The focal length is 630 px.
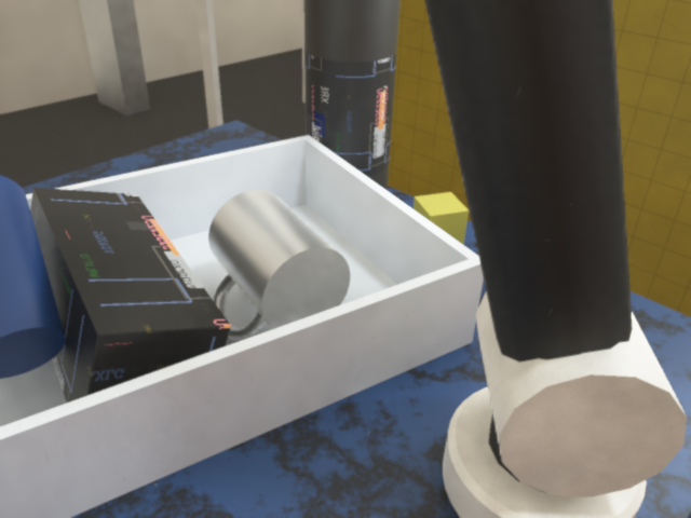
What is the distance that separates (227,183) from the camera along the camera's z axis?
59.6 cm

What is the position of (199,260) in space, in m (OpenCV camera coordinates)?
(-0.131, 0.001, 0.566)

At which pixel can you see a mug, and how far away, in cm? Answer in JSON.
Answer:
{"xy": [274, 262], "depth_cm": 41.9}

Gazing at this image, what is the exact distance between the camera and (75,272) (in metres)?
0.384

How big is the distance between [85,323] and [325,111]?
12.79 inches

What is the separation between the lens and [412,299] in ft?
1.384

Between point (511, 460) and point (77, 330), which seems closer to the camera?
point (511, 460)

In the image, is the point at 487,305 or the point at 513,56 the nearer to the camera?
the point at 513,56

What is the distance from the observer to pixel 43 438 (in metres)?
0.318

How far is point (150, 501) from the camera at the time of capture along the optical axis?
1.194 feet

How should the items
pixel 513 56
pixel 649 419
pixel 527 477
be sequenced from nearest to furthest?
pixel 513 56 → pixel 649 419 → pixel 527 477

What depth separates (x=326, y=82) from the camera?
0.580m

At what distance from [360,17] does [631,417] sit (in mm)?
400

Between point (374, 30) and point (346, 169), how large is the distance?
12.4 cm

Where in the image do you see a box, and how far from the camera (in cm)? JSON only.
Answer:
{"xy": [119, 290], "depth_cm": 38.0}

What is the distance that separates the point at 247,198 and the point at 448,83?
268 mm

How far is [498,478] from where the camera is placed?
1.118 ft

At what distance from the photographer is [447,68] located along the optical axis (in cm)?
23.3

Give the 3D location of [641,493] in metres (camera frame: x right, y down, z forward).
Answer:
(0.159, 0.126, 0.338)
